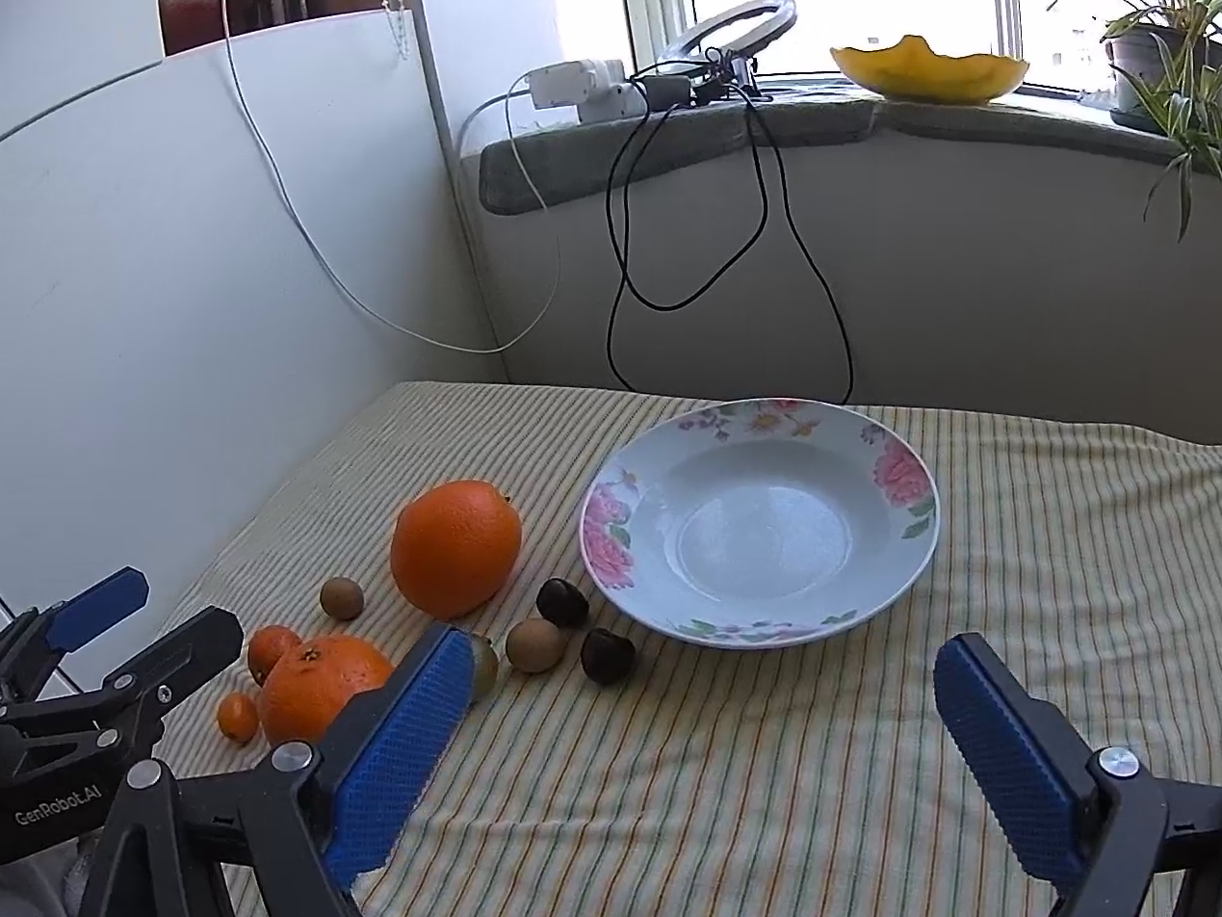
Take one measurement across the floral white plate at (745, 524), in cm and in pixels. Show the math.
Physical size ≈ 17.1 cm
Edge pixels: (581, 546), (938, 501)
Apparent size = sqrt((938 - 581)^2 + (546 - 501)^2) = 360 px
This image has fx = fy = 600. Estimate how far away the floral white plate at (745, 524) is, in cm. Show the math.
Depth = focal length * physical size / apparent size = 600 * 17.1 / 360 = 28.5 cm
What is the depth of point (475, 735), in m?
0.228
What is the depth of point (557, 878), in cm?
17.4
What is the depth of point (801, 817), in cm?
18.5
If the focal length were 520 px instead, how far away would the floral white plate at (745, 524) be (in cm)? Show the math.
Depth = focal length * physical size / apparent size = 520 * 17.1 / 360 = 24.7 cm
